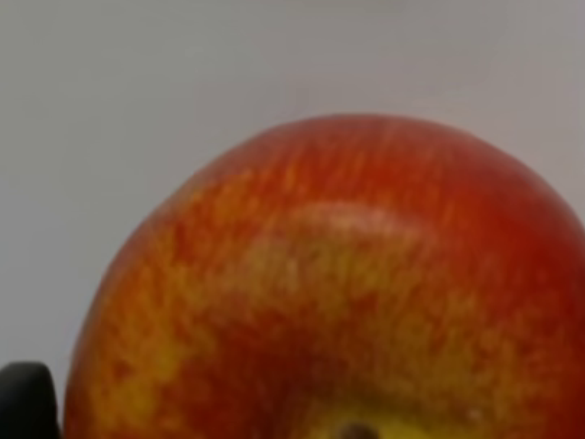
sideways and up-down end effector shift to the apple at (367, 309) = 0.2 in left, then 0.8 in up
